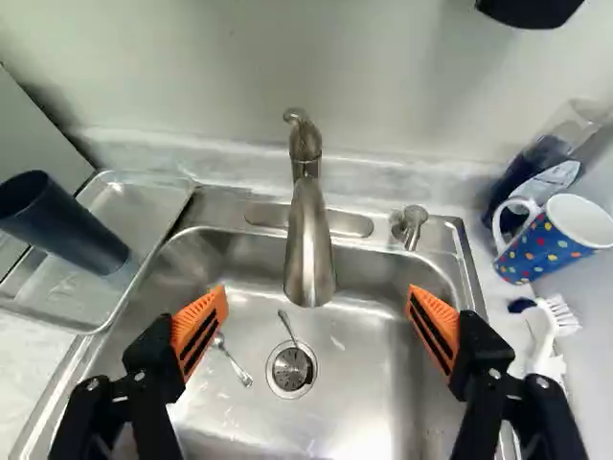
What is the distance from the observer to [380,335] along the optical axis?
0.531 metres

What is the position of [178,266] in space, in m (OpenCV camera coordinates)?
(-0.286, 0.061, 0.480)

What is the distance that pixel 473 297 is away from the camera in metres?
0.378

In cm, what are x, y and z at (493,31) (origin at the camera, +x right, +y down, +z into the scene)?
(21.9, -25.4, 27.2)

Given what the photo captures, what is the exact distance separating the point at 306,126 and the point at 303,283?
0.656ft

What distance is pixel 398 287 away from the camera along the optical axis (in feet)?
1.605

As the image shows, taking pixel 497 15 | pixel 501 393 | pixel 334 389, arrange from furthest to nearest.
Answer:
pixel 334 389
pixel 497 15
pixel 501 393

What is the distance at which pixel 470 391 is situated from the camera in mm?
103

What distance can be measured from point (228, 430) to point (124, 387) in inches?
18.66

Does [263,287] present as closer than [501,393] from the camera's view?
No

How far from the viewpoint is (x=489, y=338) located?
0.367 ft

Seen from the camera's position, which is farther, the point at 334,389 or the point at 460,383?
the point at 334,389

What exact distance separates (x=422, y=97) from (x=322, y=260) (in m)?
0.318

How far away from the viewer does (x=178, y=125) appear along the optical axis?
1.481 ft

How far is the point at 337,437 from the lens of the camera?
43.7 cm

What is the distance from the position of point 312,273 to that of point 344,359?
15.92 inches

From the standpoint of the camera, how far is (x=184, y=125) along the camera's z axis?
0.450 meters

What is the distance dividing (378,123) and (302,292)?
0.331m

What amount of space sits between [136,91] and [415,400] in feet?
2.466

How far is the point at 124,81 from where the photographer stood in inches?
15.45

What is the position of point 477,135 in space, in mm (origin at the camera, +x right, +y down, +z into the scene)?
(273, -172, 383)

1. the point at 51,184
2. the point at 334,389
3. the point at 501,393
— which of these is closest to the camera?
the point at 501,393

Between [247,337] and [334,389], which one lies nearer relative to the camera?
[334,389]
